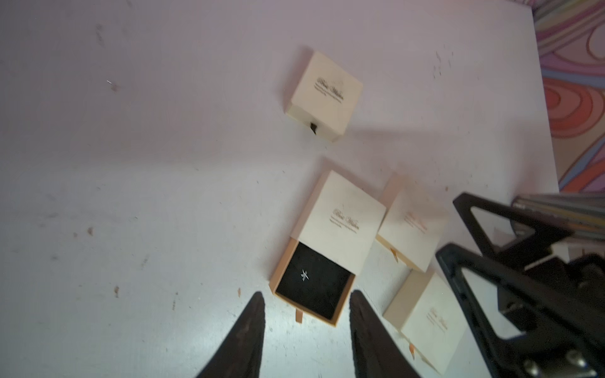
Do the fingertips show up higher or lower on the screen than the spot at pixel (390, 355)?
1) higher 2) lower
1
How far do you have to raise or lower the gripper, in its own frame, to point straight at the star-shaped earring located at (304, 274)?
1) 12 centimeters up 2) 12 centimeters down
2
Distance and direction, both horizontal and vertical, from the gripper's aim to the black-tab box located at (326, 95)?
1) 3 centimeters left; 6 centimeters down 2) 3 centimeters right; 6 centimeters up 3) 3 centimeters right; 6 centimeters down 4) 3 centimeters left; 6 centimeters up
2
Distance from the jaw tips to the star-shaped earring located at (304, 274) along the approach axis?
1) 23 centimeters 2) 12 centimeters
2
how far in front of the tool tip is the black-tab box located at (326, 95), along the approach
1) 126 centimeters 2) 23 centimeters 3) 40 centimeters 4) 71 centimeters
2
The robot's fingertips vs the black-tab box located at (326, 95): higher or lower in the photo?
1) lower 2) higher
1
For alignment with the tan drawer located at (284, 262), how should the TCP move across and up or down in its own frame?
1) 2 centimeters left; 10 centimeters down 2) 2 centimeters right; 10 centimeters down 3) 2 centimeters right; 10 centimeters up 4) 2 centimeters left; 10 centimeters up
1
